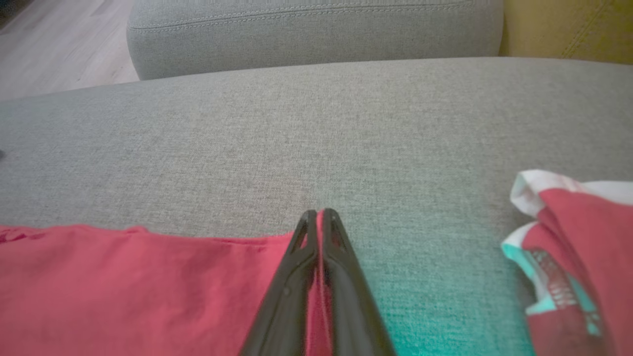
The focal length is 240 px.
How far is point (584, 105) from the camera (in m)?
0.142
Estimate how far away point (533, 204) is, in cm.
8.8
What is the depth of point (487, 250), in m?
0.100
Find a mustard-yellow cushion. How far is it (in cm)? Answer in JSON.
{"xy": [568, 24], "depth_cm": 23.6}
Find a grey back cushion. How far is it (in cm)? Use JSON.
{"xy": [317, 34], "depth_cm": 30.1}
